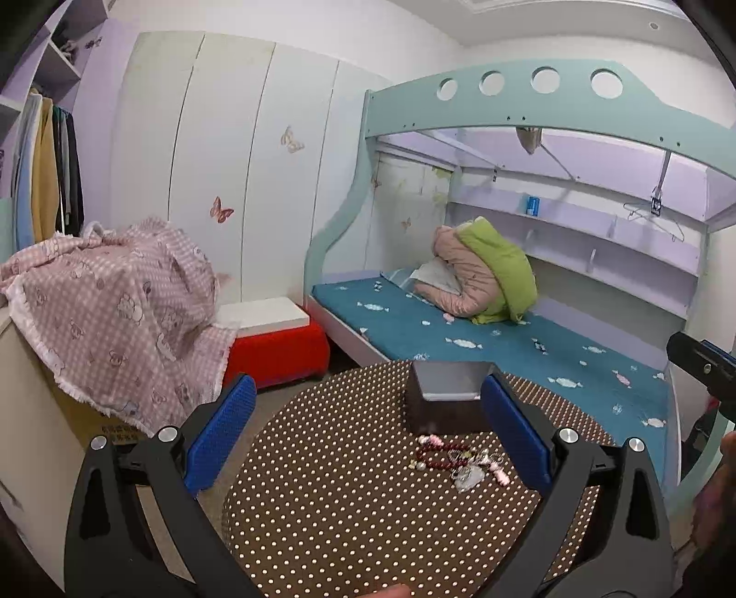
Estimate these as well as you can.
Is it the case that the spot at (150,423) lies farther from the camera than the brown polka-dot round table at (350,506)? Yes.
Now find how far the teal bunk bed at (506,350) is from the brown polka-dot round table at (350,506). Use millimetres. Approximately 1152 mm.
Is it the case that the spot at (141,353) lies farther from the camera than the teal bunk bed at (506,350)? No.
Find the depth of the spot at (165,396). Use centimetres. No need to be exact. Approximately 55 cm.
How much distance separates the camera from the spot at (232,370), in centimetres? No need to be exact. Approximately 113 cm.
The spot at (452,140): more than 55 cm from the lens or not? Yes.
